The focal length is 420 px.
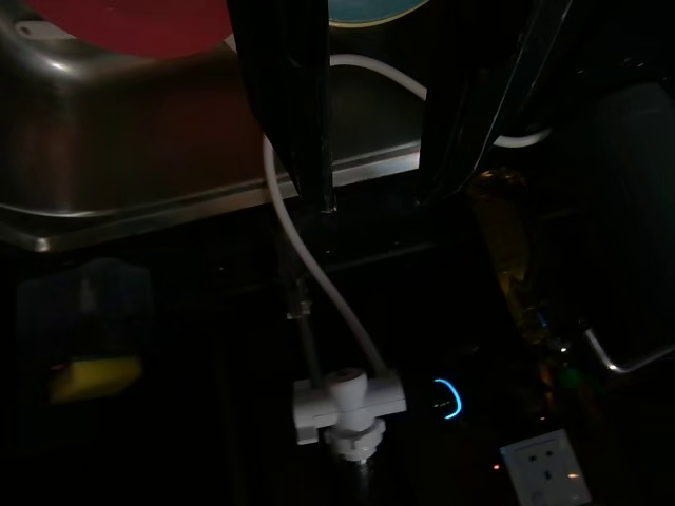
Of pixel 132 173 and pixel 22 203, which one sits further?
pixel 132 173

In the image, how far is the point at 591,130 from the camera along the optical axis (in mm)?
395

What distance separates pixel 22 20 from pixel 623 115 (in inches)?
22.87

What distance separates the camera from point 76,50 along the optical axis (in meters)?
0.44

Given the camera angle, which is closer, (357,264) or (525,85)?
(525,85)

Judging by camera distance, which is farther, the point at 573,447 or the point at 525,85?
the point at 573,447

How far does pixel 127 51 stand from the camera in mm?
446

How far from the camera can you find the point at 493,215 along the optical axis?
508 mm

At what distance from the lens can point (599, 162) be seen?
39.0 cm

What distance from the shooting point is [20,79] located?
1.385ft

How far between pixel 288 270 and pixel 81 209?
22.5 cm

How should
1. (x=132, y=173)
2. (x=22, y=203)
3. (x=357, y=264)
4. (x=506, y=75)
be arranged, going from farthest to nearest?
(x=357, y=264) → (x=132, y=173) → (x=22, y=203) → (x=506, y=75)

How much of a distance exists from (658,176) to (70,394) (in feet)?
2.04

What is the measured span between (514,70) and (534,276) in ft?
1.57

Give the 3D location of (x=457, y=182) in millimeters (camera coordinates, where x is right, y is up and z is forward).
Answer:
(25, 17, 88)

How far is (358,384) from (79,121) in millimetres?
411

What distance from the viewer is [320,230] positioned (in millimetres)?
537

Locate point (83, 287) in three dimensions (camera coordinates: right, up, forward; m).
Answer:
(-0.289, -0.026, 0.474)

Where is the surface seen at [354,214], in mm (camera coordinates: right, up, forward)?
(22, 62, 529)

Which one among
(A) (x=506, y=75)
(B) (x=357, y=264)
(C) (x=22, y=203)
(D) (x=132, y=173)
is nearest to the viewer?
(A) (x=506, y=75)

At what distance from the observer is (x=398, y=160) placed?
1.531ft

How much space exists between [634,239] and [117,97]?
55.1 cm

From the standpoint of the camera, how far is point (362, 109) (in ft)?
1.53
